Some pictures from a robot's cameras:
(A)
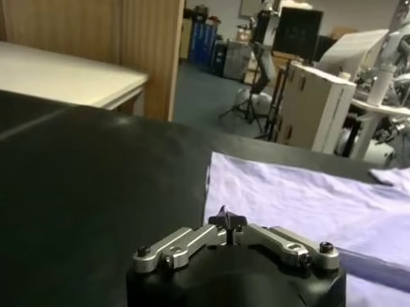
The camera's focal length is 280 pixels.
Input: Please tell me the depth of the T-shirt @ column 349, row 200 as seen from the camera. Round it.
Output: ~42 centimetres
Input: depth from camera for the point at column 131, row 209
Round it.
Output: ~32 centimetres
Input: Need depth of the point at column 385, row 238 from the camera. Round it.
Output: ~33 centimetres
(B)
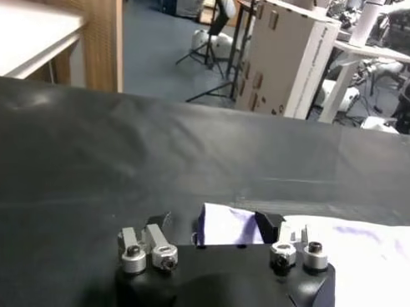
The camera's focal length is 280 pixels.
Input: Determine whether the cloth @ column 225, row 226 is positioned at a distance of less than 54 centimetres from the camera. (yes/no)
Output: yes
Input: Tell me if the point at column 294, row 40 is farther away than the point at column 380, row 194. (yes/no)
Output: yes
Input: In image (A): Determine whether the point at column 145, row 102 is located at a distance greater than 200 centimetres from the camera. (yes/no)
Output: no
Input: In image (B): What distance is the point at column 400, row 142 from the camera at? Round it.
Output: ~44 centimetres
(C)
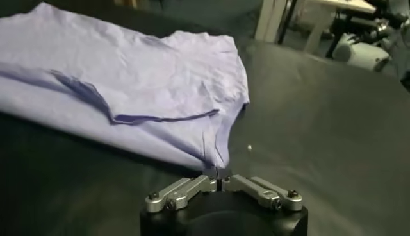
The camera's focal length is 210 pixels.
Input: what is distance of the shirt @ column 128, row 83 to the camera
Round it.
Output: ~33 centimetres
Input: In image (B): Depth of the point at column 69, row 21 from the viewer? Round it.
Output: ~74 centimetres
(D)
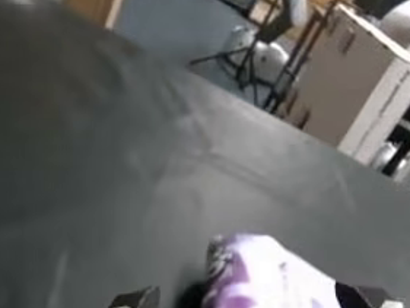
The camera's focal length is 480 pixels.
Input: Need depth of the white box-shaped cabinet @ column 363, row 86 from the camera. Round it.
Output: ~134 centimetres
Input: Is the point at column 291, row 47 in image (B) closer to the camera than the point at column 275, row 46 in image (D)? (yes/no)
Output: yes
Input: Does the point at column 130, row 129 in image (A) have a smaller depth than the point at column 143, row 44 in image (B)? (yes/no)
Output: yes
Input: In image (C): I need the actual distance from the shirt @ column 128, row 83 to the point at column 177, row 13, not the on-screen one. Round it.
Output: ~316 centimetres
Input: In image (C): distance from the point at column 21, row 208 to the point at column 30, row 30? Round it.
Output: ~39 centimetres
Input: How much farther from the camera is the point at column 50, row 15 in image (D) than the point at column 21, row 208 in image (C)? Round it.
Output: 33 centimetres
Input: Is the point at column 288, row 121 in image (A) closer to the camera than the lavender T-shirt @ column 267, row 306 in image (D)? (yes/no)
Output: no
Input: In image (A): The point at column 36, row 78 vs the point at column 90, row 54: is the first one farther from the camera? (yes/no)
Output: no
